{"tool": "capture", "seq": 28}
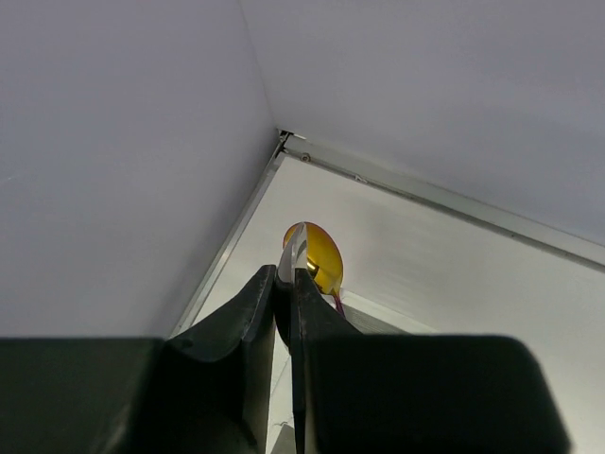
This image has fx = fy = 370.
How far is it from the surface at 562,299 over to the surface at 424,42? ~29.3cm
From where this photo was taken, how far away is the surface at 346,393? ~3.6cm
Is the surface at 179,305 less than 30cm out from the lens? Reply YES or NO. NO
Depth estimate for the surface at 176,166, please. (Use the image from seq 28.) ~35.3cm
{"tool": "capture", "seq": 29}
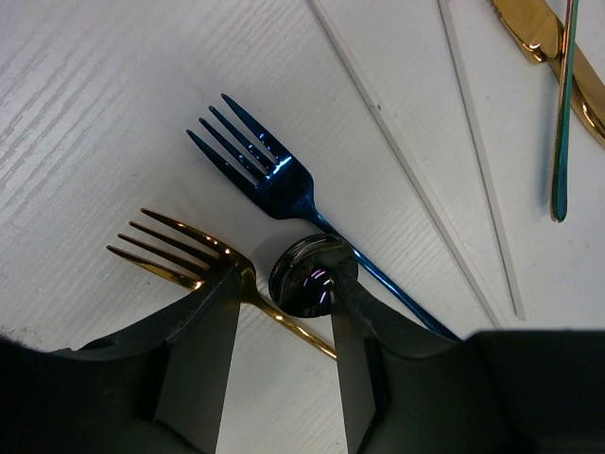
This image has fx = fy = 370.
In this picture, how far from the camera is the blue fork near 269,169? ~13.8cm
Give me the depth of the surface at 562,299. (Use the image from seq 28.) ~37.6cm
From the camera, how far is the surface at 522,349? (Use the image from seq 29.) ~3.3cm
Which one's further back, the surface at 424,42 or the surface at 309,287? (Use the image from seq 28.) The surface at 424,42
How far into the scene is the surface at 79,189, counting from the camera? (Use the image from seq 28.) ~26.5cm
